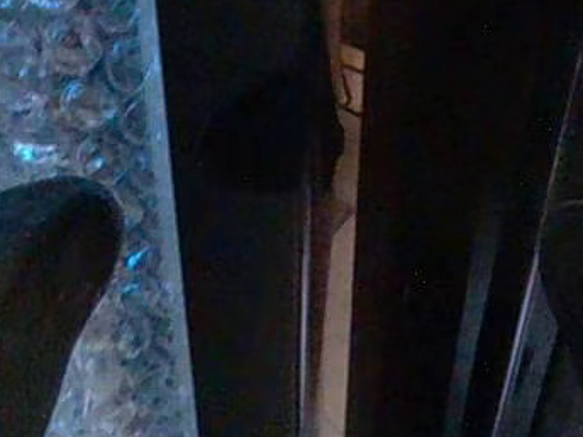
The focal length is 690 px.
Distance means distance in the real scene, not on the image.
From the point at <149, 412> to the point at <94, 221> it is 6.9 centimeters.
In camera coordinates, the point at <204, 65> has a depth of 8.9 centimeters.
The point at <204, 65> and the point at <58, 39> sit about 2.5 centimeters from each other.
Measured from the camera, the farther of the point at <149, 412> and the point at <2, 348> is the point at <149, 412>.
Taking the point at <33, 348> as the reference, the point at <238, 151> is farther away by 2.3 centimeters.
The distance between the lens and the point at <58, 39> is 9.8 centimeters.
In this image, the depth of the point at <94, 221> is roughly 9.1 centimeters.
